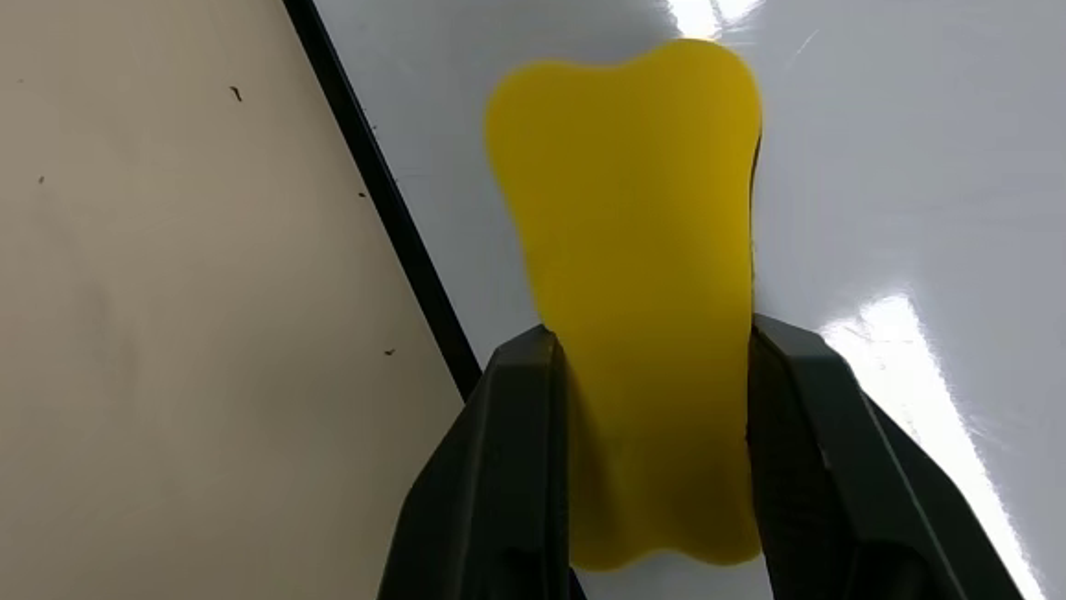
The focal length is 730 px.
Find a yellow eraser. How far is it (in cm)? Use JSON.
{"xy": [623, 162], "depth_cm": 8.9}
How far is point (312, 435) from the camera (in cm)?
10.9
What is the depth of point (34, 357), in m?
0.10
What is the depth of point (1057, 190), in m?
0.11
